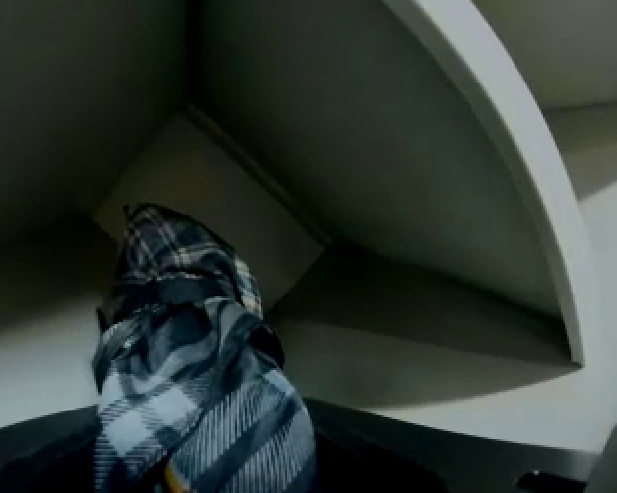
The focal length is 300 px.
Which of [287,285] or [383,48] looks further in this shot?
[287,285]

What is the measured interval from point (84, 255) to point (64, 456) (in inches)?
10.55

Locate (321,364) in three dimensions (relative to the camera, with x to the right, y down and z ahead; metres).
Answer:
(0.017, 0.122, 0.307)

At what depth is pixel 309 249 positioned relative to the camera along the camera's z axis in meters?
0.47

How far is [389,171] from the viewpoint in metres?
0.17

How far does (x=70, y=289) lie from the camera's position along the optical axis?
0.19 meters

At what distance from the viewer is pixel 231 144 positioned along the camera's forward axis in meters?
0.38

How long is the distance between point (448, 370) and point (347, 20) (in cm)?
22.2

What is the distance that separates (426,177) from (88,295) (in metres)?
0.26

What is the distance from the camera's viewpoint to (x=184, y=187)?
38.4cm

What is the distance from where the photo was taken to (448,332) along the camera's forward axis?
23.8 centimetres

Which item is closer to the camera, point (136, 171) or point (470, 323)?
point (470, 323)

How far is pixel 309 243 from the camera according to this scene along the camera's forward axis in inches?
18.49

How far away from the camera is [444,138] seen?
108 millimetres

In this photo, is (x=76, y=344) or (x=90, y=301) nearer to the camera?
(x=76, y=344)

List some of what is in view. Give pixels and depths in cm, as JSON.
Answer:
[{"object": "shelf", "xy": [407, 32], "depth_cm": 7.7}]

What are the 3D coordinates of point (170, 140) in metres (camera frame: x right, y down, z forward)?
(-0.178, -0.148, 0.364)

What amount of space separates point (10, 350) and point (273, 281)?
0.38 meters
